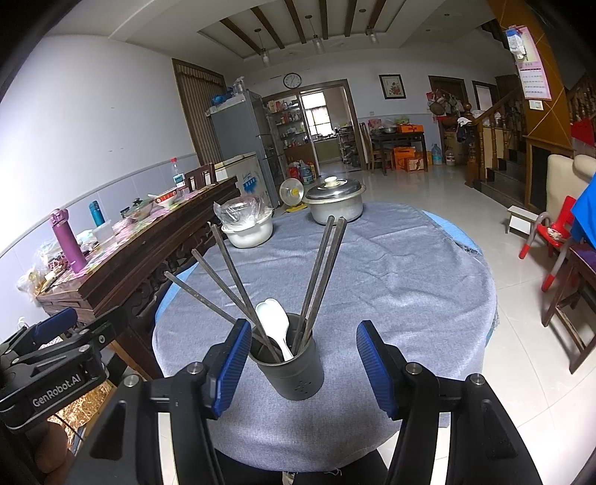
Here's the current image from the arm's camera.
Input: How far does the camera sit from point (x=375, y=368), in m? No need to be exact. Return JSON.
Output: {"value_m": 0.09}
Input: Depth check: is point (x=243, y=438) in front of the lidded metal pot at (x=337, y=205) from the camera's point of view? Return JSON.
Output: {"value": true}
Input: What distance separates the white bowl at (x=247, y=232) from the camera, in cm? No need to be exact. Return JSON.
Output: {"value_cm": 70}
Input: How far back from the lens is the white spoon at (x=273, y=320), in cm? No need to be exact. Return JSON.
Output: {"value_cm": 27}
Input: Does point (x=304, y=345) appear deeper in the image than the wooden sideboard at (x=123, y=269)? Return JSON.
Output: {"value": false}
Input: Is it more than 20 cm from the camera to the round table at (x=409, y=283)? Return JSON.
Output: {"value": true}
